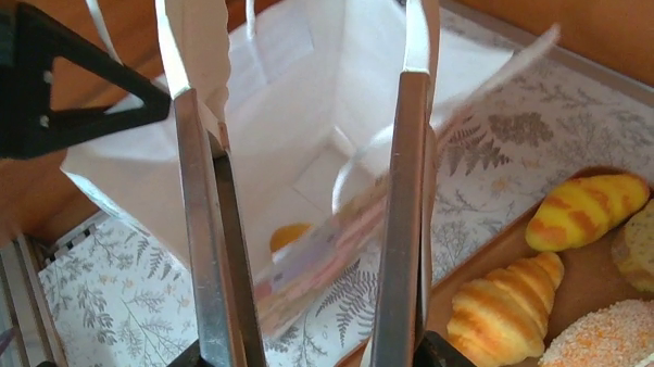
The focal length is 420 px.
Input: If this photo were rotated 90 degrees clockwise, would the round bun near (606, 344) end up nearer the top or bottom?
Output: bottom
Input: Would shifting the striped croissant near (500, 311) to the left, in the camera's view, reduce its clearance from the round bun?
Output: no
